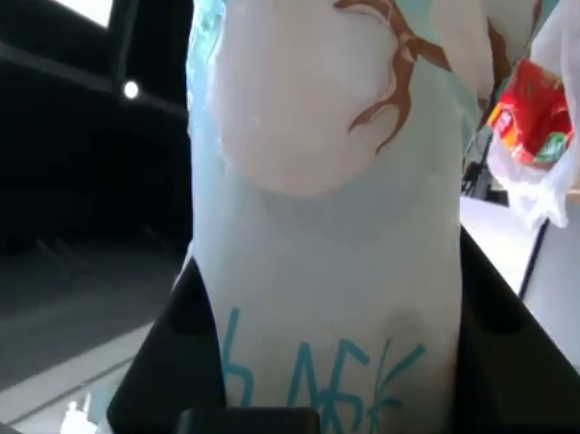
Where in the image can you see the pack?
[328,182]

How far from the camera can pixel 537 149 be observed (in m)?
0.576

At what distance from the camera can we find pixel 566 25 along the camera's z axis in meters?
0.537

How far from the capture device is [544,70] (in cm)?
57.5

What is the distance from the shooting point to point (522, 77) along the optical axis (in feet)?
1.882
